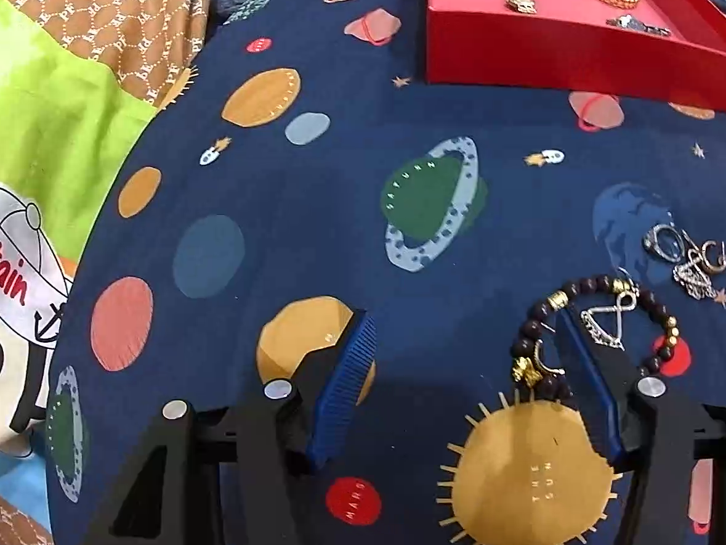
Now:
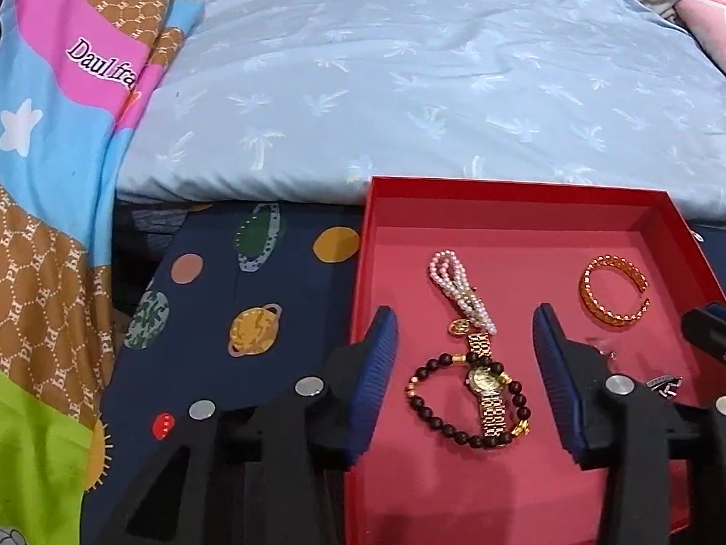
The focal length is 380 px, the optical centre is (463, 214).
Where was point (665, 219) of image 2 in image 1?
out of view
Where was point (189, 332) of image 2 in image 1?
[289, 2]
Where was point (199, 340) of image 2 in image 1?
[298, 3]
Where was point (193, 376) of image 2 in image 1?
[291, 17]
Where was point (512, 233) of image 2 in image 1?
out of view
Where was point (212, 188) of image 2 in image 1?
out of view
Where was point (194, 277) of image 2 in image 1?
out of view
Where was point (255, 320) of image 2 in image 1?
out of view
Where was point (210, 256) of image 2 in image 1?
out of view
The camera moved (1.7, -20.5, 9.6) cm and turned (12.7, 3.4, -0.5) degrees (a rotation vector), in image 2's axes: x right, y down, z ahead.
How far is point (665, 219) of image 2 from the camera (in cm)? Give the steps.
In image 1: out of view, so can't triangulate
Estimated depth ≈ 28.5 cm
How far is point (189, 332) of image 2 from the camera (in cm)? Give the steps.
In image 1: (289, 2)
Lens distortion: too large to triangulate
Estimated depth ≈ 20.0 cm
